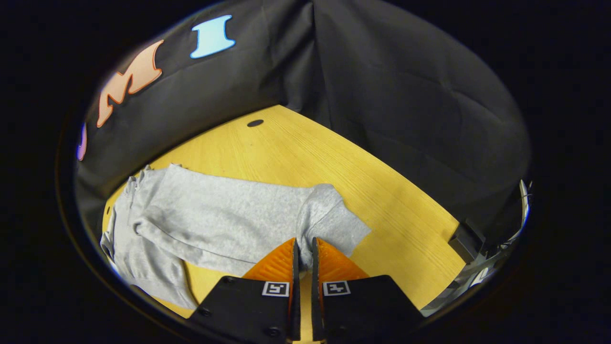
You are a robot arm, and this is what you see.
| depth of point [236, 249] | 147 millimetres |
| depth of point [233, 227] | 172 millimetres |
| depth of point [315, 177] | 238 millimetres |
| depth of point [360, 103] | 548 millimetres |
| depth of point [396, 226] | 160 millimetres |
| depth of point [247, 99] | 480 millimetres |
